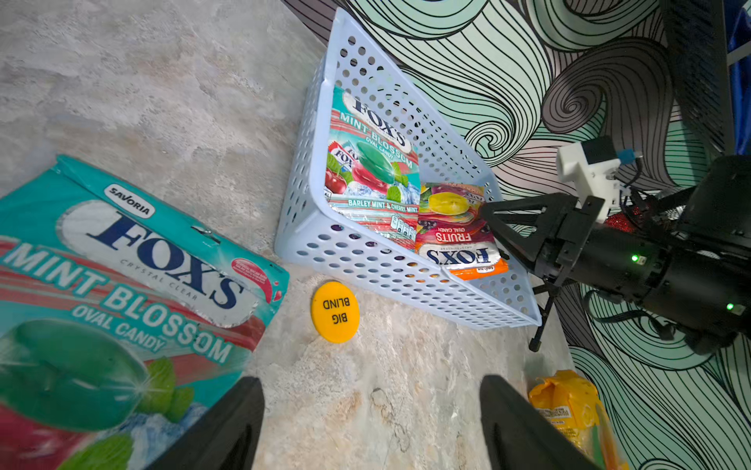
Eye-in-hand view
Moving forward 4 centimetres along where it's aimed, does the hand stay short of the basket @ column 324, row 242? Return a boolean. true
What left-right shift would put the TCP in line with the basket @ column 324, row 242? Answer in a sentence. The arm's lateral step to align the jaws with the basket @ column 324, row 242 is 3.3 centimetres left.
